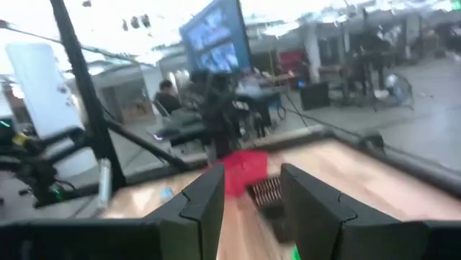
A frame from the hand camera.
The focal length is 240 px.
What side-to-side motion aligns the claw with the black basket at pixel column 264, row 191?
Right by 5.9 cm
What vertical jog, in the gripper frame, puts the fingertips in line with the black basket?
Down by 23.7 cm
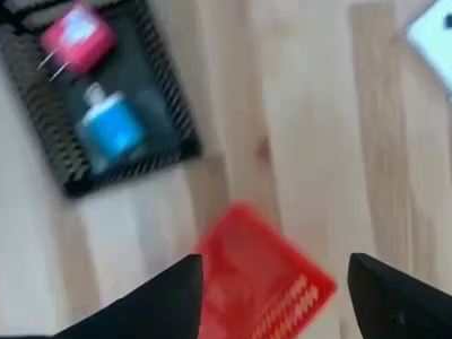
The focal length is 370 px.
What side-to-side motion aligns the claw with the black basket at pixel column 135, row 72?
Left by 10.8 cm
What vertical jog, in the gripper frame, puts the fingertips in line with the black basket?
Up by 5.7 cm
